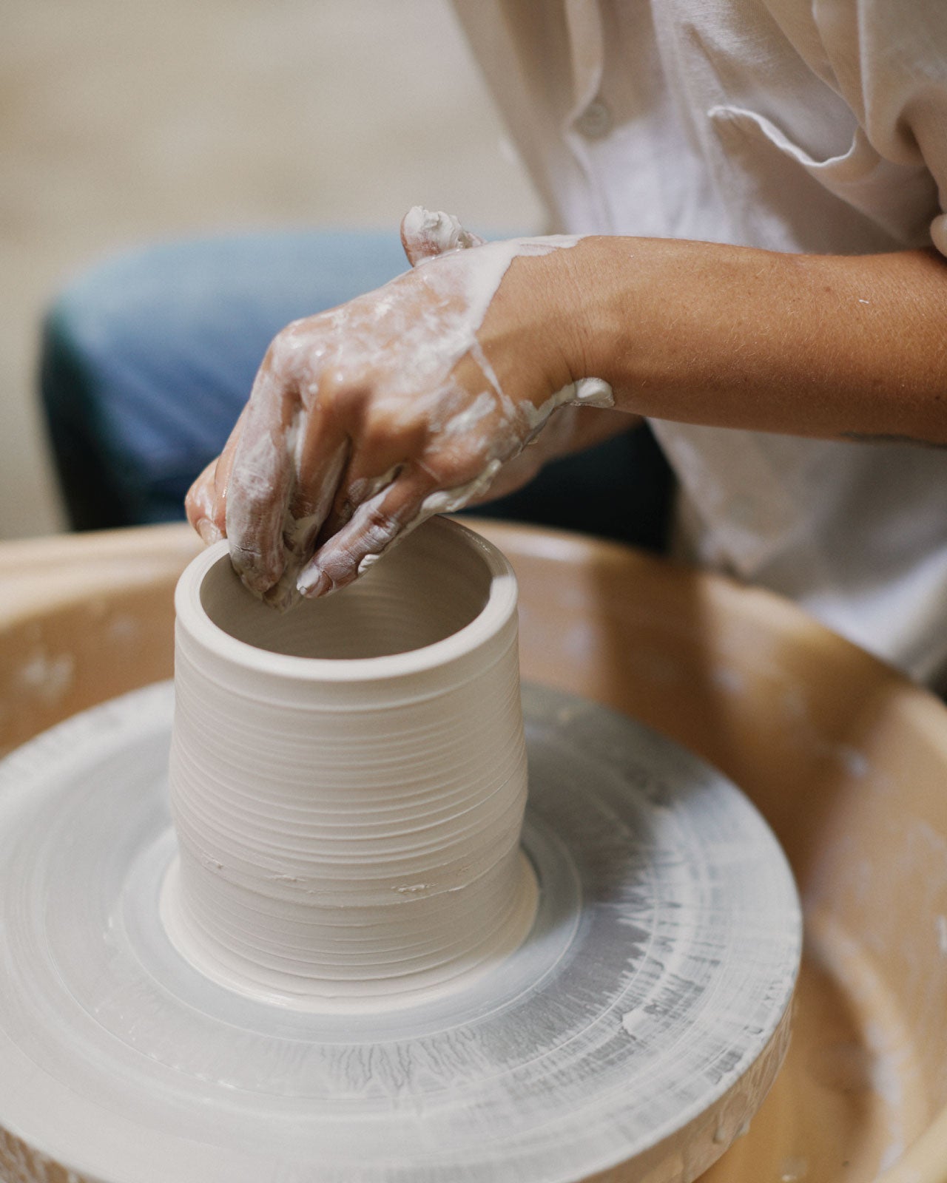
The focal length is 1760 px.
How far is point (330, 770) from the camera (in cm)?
52.0
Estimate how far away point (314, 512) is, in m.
0.546
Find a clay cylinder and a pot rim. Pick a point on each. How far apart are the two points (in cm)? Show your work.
Clay cylinder: at (351, 778), depth ≈ 52.1 cm
Pot rim: at (349, 666), depth ≈ 51.3 cm
Offset across the image ≈ 3.3 cm
Depth offset = 52.1 − 51.3 = 0.8 cm
Distance = √(offset across the image² + depth offset²) = √(3.3² + 0.8²) = 3.4 cm
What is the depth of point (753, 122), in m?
0.611
